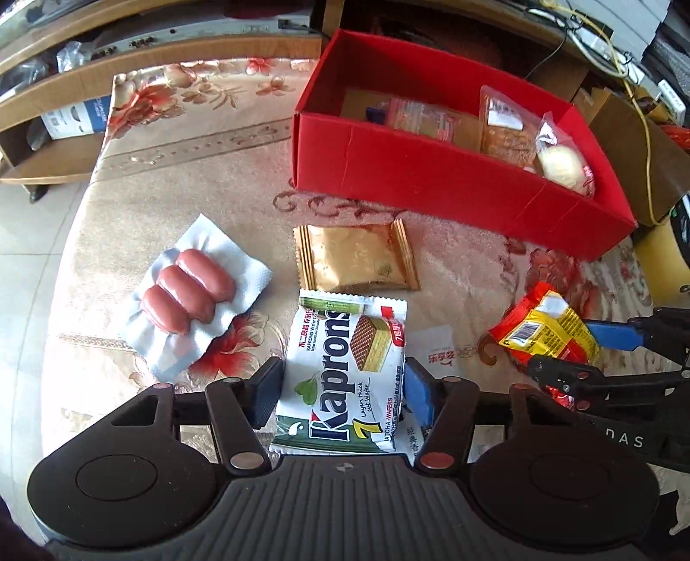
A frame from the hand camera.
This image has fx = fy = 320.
How far off is the surface at (x=374, y=121) from whoever took this picture? In mm, please.
From the lens, the surface at (x=374, y=121) is about 258 mm away.
How far off is the surface at (x=355, y=323) from whoever took this picture? In mm, please.
From the lens, the surface at (x=355, y=323) is about 151 mm away.
How far off is the surface at (x=357, y=321) from whoever took this picture? In mm, please.
From the lens, the surface at (x=357, y=321) is about 151 mm away.
How far off is the surface at (x=569, y=202) from whoever took this picture? In mm, please.
From the lens, the surface at (x=569, y=202) is about 185 mm away.
